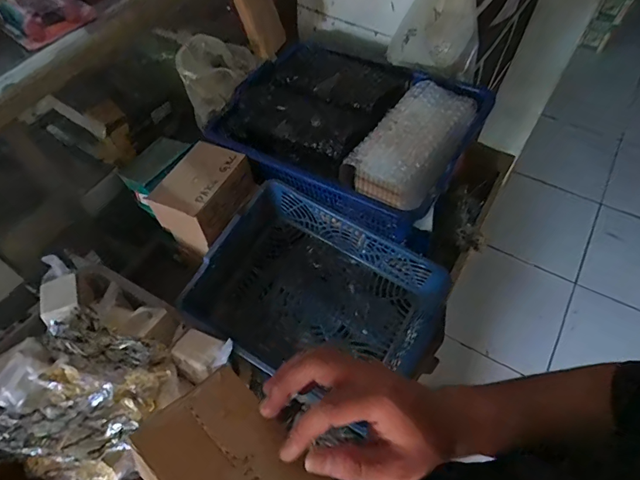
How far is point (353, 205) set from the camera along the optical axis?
1.844 ft

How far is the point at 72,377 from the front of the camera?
1.557 ft

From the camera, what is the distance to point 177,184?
0.56 metres

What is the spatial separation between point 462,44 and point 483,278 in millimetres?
818

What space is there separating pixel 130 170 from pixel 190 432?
17.88 inches

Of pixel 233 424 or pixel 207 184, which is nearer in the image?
pixel 233 424

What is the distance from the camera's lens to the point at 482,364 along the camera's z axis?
138.7 centimetres

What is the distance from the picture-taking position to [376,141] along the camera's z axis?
0.56 metres

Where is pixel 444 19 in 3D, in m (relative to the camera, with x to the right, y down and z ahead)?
(0.183, -0.325, 0.644)

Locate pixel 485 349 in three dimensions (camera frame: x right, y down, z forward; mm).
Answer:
(518, 345, 1380)

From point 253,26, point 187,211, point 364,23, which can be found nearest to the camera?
point 187,211

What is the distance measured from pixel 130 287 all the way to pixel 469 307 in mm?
1050

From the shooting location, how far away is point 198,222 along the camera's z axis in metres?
0.53

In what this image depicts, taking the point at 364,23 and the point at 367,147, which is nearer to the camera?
the point at 367,147

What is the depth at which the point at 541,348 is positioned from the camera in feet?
4.41

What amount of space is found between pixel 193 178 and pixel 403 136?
0.915 feet

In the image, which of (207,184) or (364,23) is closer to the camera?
(207,184)

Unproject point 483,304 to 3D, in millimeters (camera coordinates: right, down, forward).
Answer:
(498, 195, 1336)

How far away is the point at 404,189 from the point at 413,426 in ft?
1.05

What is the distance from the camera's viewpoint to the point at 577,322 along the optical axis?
4.730 ft

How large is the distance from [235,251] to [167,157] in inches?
6.59

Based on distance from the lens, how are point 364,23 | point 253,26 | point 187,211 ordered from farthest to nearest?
1. point 364,23
2. point 253,26
3. point 187,211

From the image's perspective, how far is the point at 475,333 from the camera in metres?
1.38
